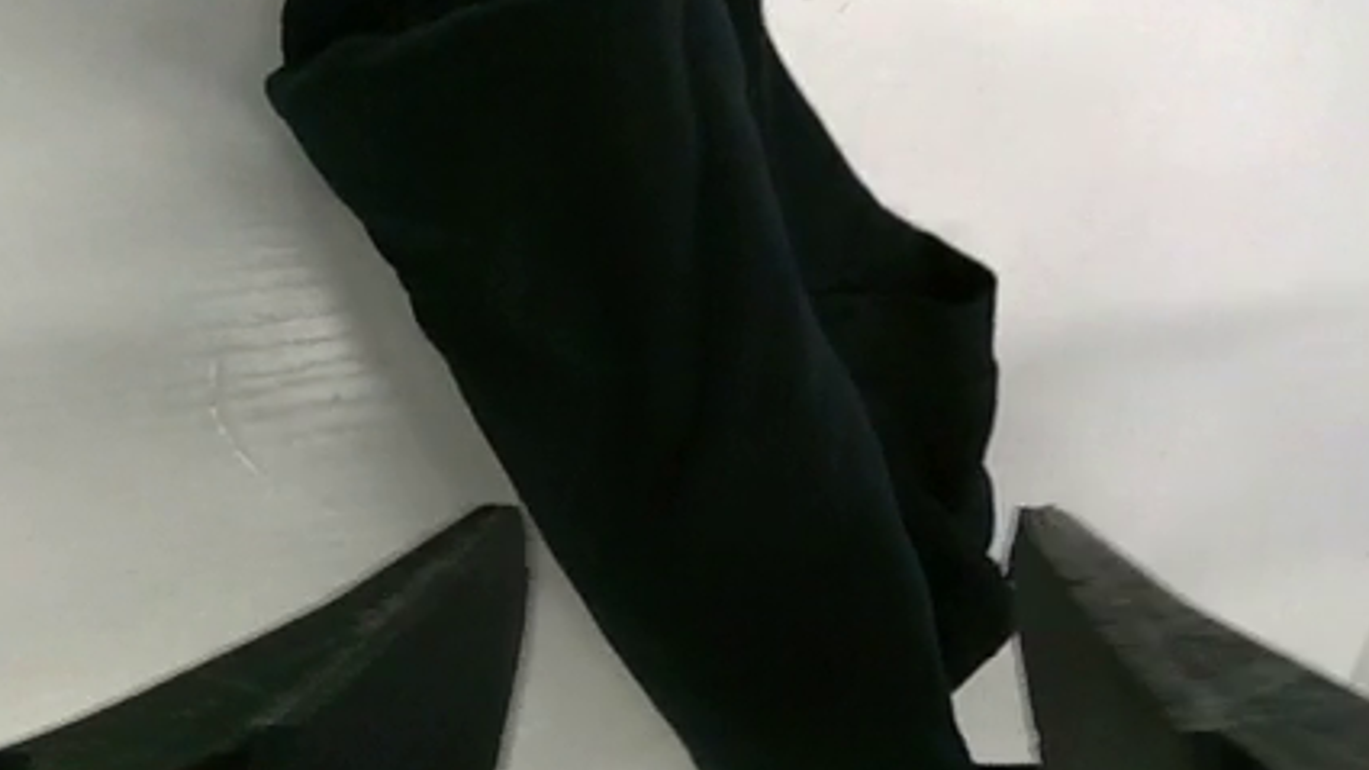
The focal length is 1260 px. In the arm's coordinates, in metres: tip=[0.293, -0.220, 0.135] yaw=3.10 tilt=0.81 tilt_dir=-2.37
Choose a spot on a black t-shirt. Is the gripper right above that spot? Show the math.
Black t-shirt: pixel (649, 343)
Spot straight below the gripper: (477, 347)
Gap right in the image ≈ 0.023 m
Gap up in the image ≈ 0.002 m
Image right, in the arm's axes = (cos(yaw), sin(yaw)) = (cos(3.10), sin(3.10)) = (-0.999, 0.042)
Image up, in the arm's axes = (-sin(yaw), cos(yaw)) = (-0.042, -0.999)
Move = gap right × image right + gap up × image up = 0.023 × (-0.999, 0.042) + 0.002 × (-0.042, -0.999) = (-0.023, -0.001) m
Target = tip + move = (0.293, -0.220) + (-0.023, -0.001) = (0.270, -0.221) m
Distance to move = √((-0.023)² + (-0.001)²) = 0.023 m
Lined up (within 0.02 m)? 0.023 ≥ 0.02, so no
